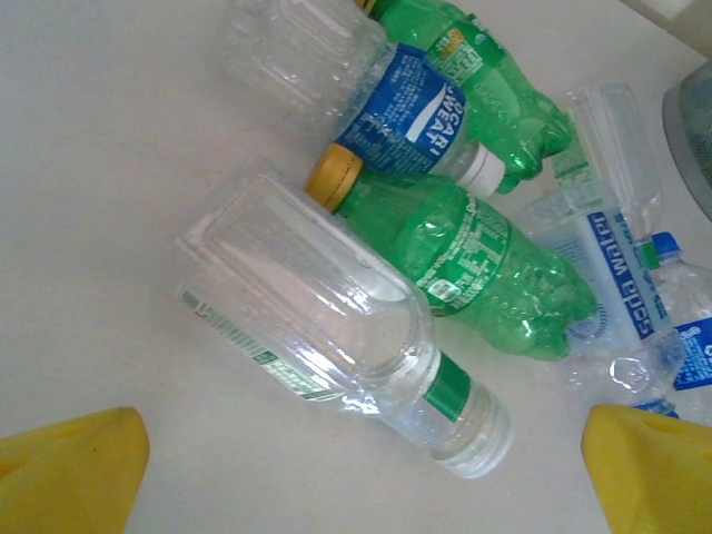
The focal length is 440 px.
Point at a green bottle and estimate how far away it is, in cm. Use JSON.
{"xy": [481, 273], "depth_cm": 19.9}
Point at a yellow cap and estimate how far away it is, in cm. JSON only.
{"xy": [335, 172], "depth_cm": 19.4}
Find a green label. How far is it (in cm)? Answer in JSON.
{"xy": [448, 392], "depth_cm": 18.0}
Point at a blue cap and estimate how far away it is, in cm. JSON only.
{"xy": [665, 245], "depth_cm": 32.3}
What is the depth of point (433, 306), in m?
0.214
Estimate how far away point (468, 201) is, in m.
0.202
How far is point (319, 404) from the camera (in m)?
0.201
